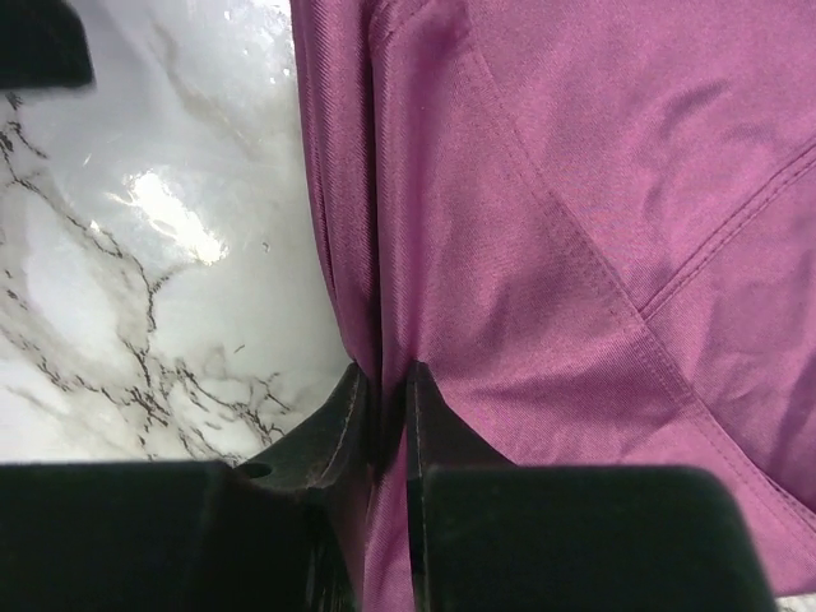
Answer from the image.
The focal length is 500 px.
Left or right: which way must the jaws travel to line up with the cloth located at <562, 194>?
right
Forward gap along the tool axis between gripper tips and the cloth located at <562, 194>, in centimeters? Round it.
4
